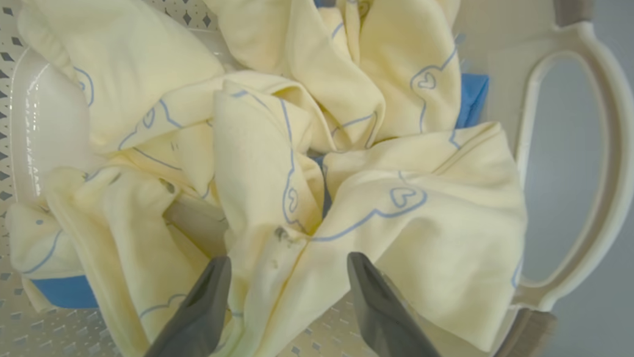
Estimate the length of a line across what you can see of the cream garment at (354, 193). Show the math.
Real size ≈ 21.4 cm
Opposite edges: (43, 193), (522, 193)
Apparent size = 522 - 43 = 479 px
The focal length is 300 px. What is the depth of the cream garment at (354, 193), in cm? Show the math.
Distance = focal length × real size / apparent size = 300 × 21.4 / 479 = 13.4 cm
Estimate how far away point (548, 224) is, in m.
0.355
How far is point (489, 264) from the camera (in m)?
0.118
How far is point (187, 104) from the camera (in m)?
0.134
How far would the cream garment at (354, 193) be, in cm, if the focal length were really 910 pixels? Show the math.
Distance = focal length × real size / apparent size = 910 × 21.4 / 479 = 40.7 cm
